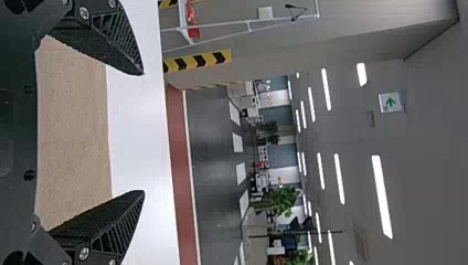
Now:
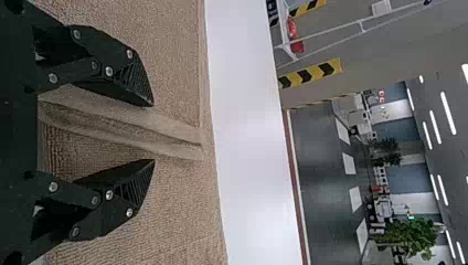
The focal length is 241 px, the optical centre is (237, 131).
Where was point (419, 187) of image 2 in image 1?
[290, 162]
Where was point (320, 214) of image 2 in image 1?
[210, 187]
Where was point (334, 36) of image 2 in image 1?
[228, 29]
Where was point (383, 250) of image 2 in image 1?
[259, 214]
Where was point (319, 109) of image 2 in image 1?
[214, 92]
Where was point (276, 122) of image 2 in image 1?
[159, 108]
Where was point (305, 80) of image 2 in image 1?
[199, 64]
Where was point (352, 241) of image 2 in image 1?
[235, 208]
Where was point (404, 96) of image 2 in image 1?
[285, 87]
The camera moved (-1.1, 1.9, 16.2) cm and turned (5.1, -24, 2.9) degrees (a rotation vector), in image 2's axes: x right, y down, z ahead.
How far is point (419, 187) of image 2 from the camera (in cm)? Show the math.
Same point in image 1: (290, 162)
Lens distortion: small
With the camera's turn undone = (290, 162) rotated by (-5.1, 24, -2.9) degrees = (420, 187)
Disparity in x = 420 − 419 = 1 px, too small to triangulate
Depth by eye ≈ 1161.2 cm
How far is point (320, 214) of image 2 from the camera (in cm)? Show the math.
Same point in image 1: (210, 187)
Lens distortion: small
With the camera's turn undone = (210, 187) rotated by (-5.1, 24, -2.9) degrees = (318, 212)
Disparity in x = 318 − 320 = -2 px, too small to triangulate
Depth by eye ≈ 355.1 cm
